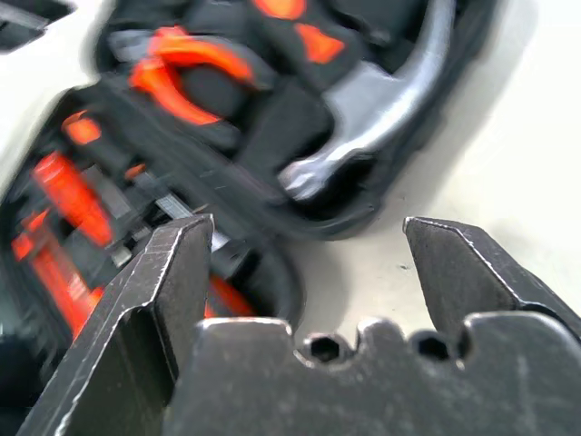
(1) What is the depth value of the surface at [566, 363] (meters)? Answer in JSON.
Solution: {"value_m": 0.050}
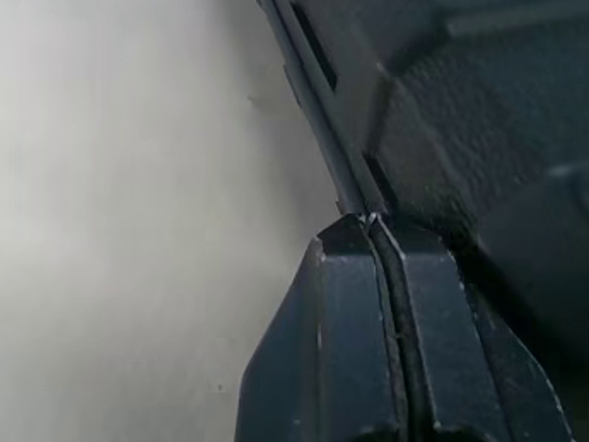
(2) What is the depth value of the surface at [132, 246] (meters)? Answer in JSON.
Solution: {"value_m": 0.145}
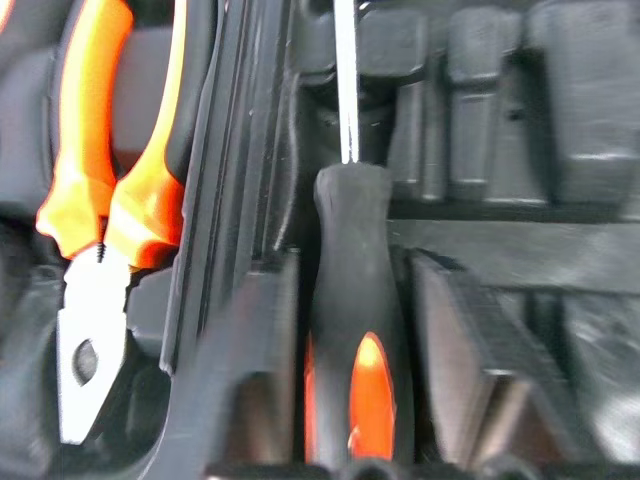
(3) What is the depth value of the surface at [338, 328] (meters)? Answer in JSON.
Solution: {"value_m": 0.078}
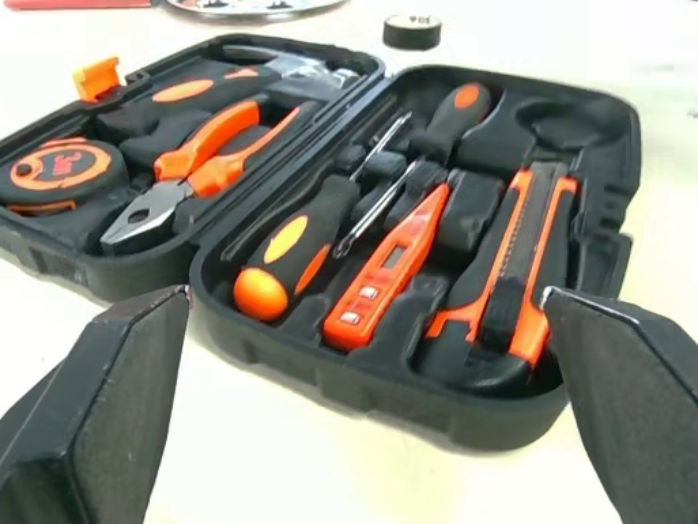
(4) What is the depth value of the surface at [301, 385] (meters)? Answer in JSON.
Solution: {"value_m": 0.193}
